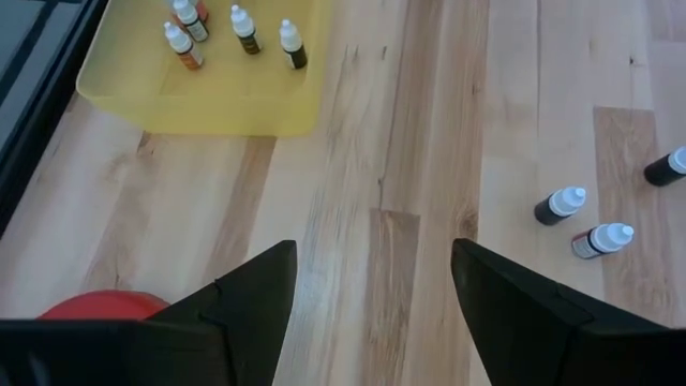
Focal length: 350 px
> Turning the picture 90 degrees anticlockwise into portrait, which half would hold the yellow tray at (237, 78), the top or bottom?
bottom
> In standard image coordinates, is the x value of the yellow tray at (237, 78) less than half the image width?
yes
